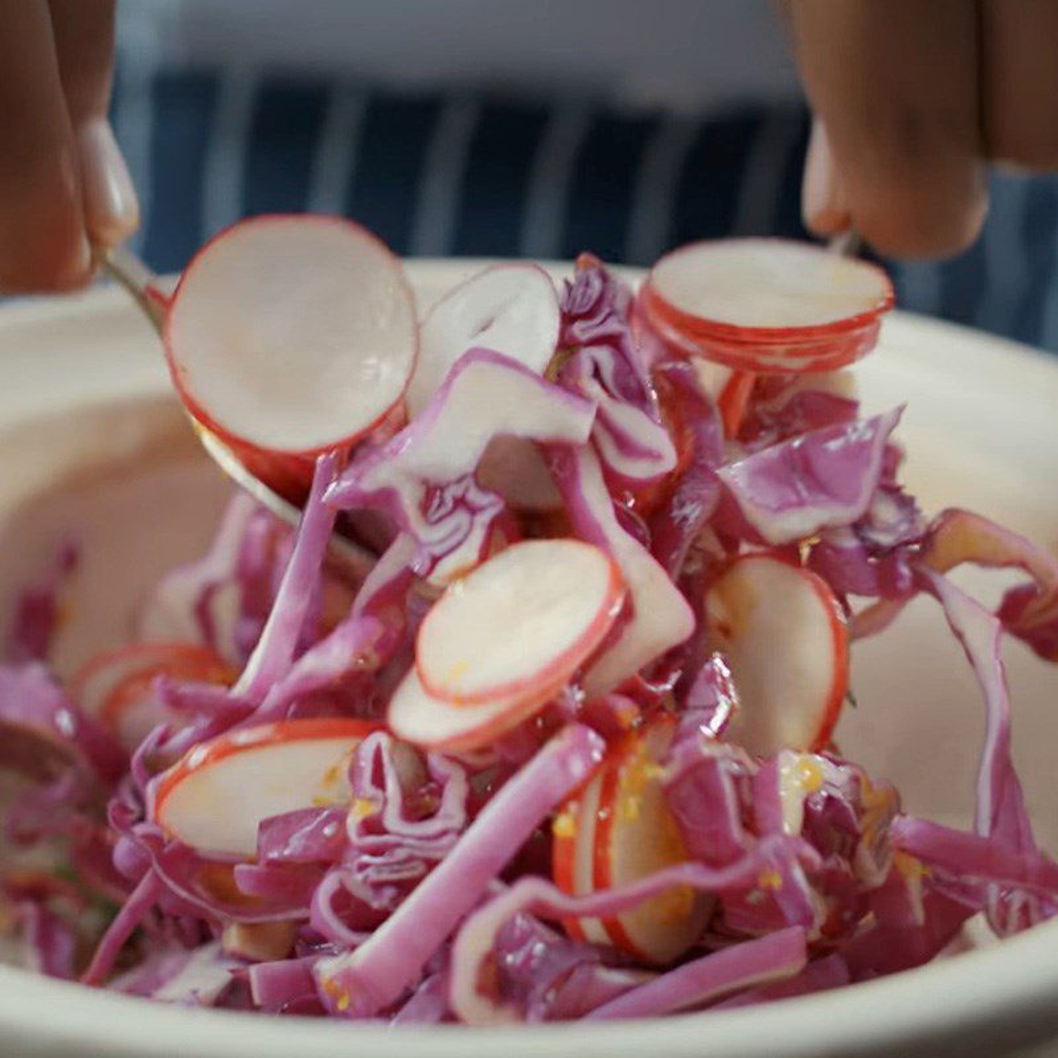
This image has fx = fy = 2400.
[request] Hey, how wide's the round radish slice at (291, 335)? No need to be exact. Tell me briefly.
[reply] Around 3 cm, I'd say.
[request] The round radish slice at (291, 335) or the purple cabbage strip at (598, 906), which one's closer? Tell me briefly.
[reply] It's the purple cabbage strip.
